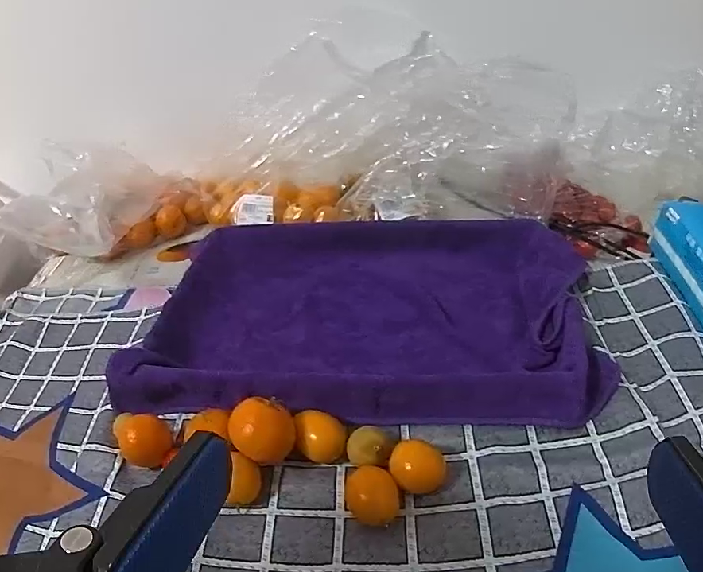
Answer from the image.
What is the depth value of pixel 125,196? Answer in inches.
18.9 in

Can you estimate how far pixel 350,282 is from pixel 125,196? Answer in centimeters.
26.2 cm

